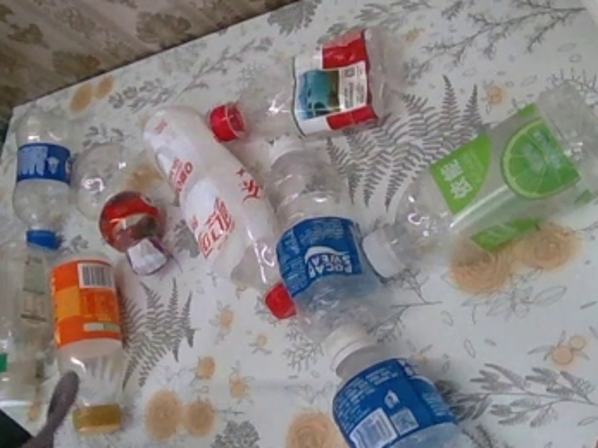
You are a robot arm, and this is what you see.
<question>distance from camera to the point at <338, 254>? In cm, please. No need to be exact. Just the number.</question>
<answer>45</answer>
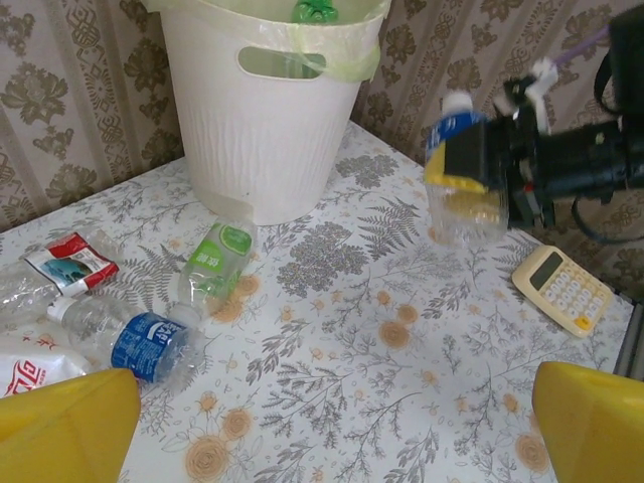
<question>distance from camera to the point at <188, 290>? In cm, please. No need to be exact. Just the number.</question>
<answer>45</answer>
